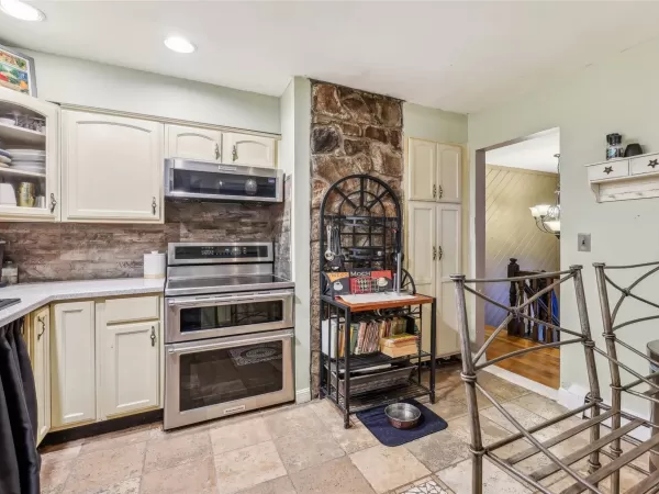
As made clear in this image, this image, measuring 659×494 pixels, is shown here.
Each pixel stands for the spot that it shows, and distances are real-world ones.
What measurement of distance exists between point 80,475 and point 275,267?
1709 millimetres

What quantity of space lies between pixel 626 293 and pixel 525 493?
103cm

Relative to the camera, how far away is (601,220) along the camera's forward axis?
7.05 feet

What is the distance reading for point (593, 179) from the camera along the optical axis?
2093 mm

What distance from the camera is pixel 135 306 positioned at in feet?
7.20

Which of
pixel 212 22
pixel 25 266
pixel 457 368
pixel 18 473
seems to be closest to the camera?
pixel 18 473

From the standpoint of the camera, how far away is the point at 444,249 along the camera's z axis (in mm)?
3099

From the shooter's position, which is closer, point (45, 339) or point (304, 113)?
point (45, 339)

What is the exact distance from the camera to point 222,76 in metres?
2.58

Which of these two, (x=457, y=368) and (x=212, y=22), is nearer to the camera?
(x=212, y=22)

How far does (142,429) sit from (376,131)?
2678 millimetres

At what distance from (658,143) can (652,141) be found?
3cm

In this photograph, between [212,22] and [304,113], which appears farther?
[304,113]

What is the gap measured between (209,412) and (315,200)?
5.23 ft

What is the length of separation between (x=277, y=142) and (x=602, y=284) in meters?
2.43

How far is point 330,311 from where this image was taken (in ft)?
8.10

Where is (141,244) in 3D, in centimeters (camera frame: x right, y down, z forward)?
(-141, -2, 271)

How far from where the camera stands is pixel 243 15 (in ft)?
6.19

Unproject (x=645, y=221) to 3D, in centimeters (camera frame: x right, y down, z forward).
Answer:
(187, -15, 193)

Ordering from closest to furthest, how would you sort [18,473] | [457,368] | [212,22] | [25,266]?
[18,473] → [212,22] → [25,266] → [457,368]

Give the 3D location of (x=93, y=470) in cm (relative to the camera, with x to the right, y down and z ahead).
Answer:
(-121, 115, 187)

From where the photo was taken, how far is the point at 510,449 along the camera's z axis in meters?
1.92

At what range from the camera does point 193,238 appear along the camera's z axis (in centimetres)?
283
